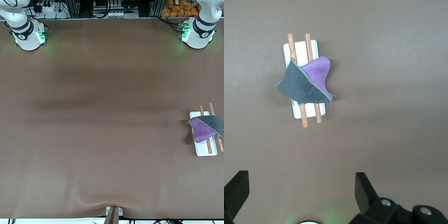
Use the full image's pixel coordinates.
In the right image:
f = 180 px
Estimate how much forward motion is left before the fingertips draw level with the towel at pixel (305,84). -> about 30.9 centimetres
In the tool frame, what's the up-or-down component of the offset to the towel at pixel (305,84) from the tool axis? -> up: 11.2 centimetres
